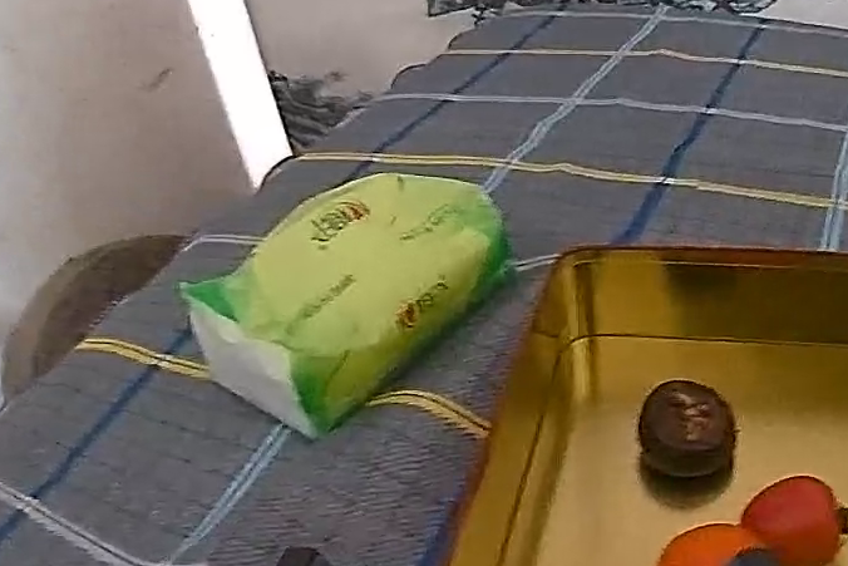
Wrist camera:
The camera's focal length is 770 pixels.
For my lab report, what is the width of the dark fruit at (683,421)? 3.6 centimetres.
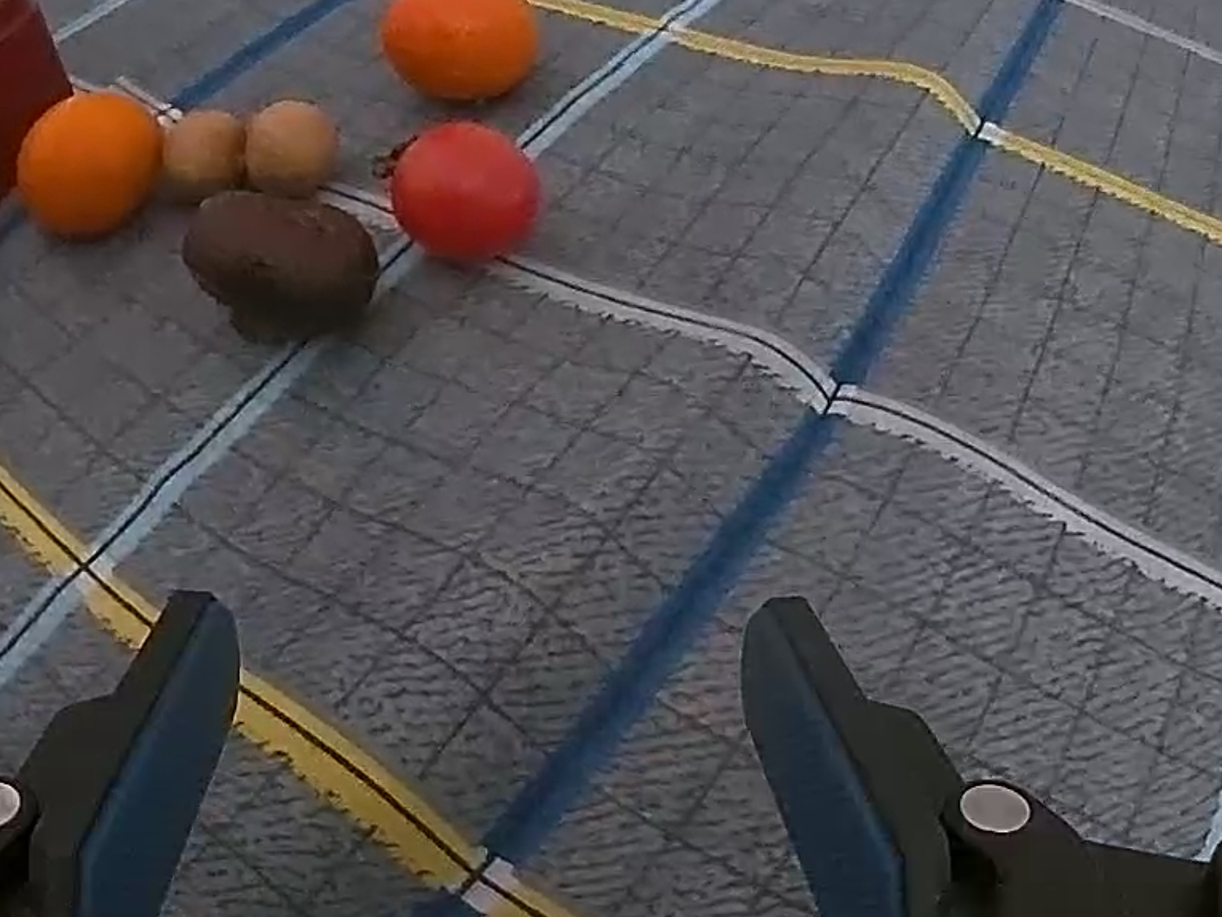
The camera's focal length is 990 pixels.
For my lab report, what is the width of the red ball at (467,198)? 3.2 centimetres.
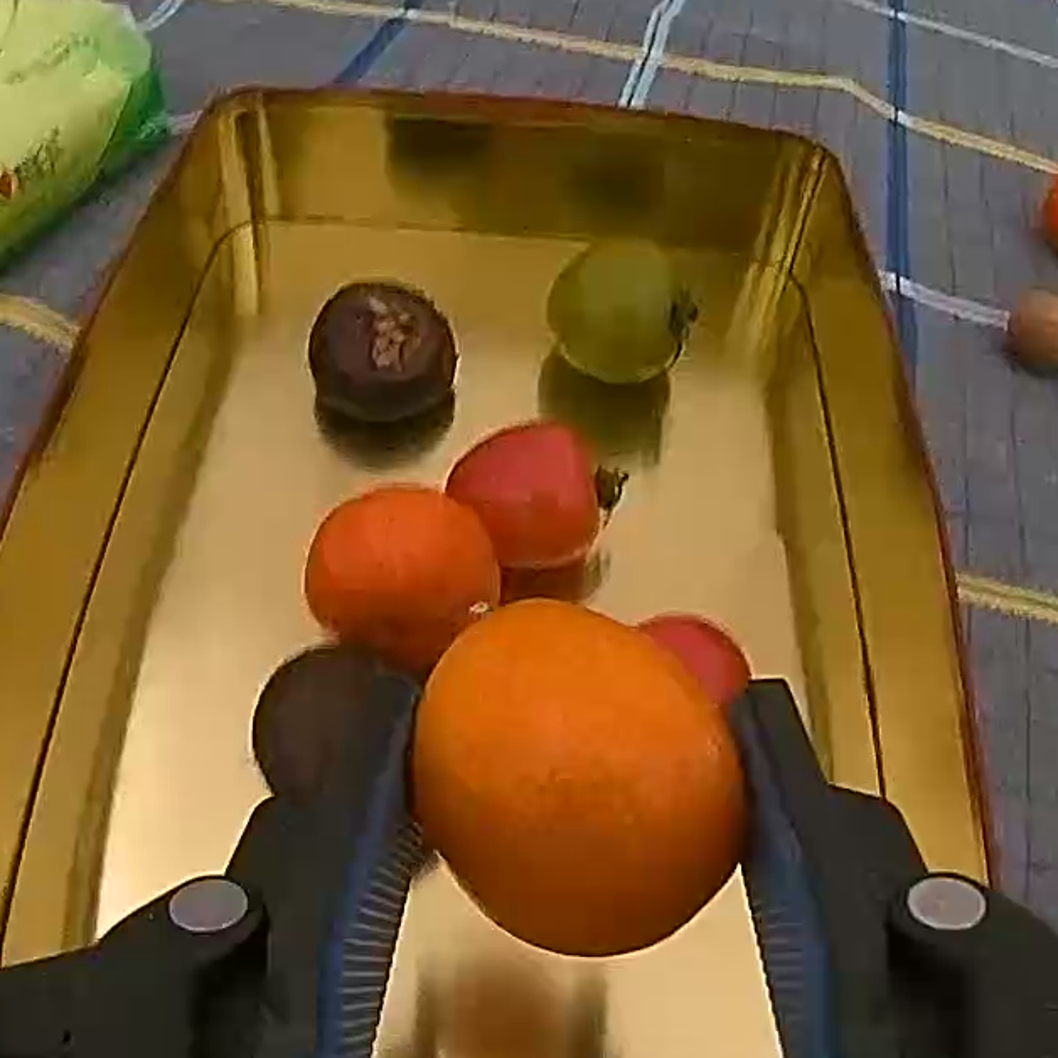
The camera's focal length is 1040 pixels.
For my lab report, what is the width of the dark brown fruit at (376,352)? 3.6 centimetres.
